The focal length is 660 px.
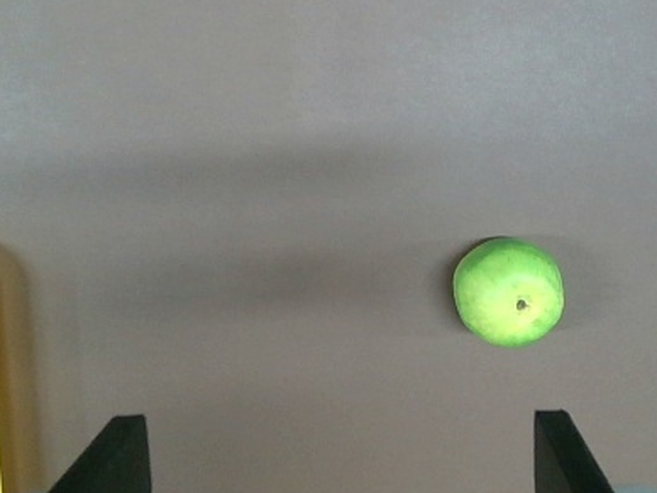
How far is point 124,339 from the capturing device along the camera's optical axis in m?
0.565

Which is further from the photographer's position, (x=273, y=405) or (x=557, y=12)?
(x=273, y=405)

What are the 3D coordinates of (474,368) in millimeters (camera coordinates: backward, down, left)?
(-530, 97, -119)

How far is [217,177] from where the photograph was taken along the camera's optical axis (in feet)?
1.720

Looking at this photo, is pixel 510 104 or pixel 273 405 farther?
pixel 273 405

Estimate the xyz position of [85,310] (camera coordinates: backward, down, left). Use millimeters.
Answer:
(-564, 51, 198)

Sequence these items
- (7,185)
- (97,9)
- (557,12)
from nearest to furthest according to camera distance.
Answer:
(557,12)
(97,9)
(7,185)

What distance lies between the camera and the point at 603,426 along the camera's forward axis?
0.526 metres

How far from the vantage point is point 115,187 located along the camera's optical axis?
53.7cm

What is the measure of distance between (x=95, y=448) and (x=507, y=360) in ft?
1.418

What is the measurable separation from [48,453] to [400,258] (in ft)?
1.139

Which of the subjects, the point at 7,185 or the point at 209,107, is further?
the point at 7,185

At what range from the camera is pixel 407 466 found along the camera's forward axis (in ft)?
1.824

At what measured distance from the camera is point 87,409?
1.913 feet

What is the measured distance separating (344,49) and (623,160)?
229 millimetres

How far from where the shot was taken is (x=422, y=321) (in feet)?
1.730

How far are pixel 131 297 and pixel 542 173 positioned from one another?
34.5 cm

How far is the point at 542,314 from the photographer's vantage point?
44.6 centimetres

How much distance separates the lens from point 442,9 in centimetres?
47.2

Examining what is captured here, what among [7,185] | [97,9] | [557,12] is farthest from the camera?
[7,185]

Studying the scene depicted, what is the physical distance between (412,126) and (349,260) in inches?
4.59

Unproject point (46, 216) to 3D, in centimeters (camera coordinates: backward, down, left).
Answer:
(-55.1, -2.6, 22.7)

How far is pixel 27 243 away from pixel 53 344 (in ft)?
0.287
